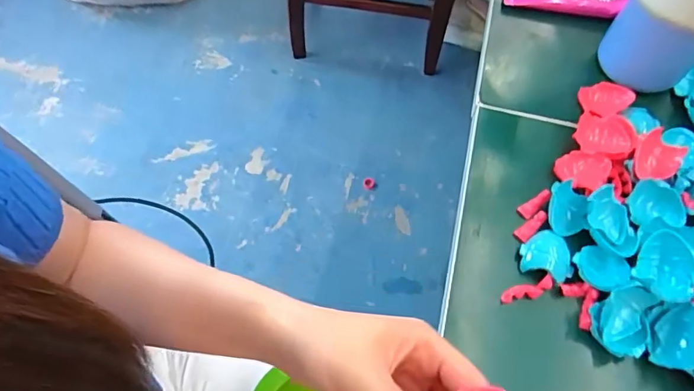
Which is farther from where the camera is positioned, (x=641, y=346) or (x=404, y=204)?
(x=404, y=204)

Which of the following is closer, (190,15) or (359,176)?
(359,176)

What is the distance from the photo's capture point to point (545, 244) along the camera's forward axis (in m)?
0.352

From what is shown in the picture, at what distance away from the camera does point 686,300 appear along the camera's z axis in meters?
0.313

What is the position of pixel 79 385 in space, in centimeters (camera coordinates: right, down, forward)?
(-11.3, 8.0, 19.6)

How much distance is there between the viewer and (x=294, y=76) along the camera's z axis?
150.2 cm

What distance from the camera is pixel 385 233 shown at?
1221 mm

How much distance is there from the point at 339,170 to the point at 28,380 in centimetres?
112.4

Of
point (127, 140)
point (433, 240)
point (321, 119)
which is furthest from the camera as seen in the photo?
point (321, 119)

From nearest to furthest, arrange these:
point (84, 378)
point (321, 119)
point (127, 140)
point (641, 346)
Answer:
point (84, 378) < point (641, 346) < point (127, 140) < point (321, 119)

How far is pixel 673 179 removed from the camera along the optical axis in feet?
1.229

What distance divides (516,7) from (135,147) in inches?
44.40

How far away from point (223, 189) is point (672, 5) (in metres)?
1.066

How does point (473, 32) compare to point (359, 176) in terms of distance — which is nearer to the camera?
point (359, 176)

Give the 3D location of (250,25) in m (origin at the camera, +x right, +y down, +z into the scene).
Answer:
(-0.326, -0.574, 1.571)

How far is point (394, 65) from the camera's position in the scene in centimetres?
154.0

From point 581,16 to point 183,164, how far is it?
1.060 m

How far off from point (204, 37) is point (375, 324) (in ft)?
5.069

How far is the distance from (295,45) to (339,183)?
57.6 centimetres

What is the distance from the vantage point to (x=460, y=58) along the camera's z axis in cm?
153.1

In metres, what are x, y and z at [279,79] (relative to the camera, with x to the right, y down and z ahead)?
(-0.216, -0.374, 1.493)

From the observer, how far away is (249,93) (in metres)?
1.483

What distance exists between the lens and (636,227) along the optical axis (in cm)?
36.9
